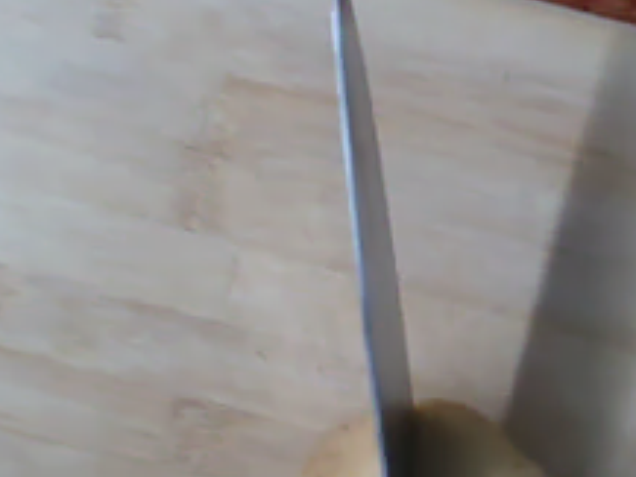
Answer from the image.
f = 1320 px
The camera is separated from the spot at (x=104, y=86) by 334 millimetres.
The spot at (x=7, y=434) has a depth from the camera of 333 millimetres.
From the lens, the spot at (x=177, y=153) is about 333 millimetres away.
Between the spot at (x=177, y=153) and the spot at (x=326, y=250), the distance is 44 millimetres.
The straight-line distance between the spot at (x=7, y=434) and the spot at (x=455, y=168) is 130 millimetres.
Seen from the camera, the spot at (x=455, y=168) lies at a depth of 328 millimetres.
